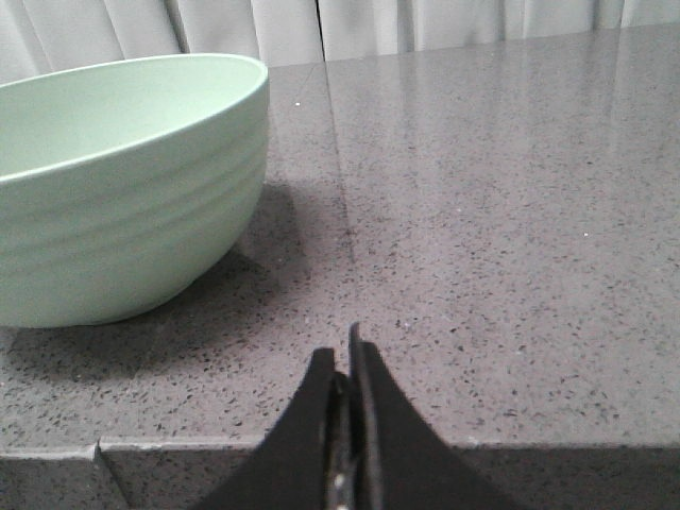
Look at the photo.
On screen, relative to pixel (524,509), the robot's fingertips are higher.
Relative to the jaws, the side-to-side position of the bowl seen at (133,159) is 7.3 cm to the left.
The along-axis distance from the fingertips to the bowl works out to 8.0 cm.
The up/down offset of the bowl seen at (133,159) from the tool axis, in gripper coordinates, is 3.4 cm up.
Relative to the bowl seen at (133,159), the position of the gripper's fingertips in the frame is lower.
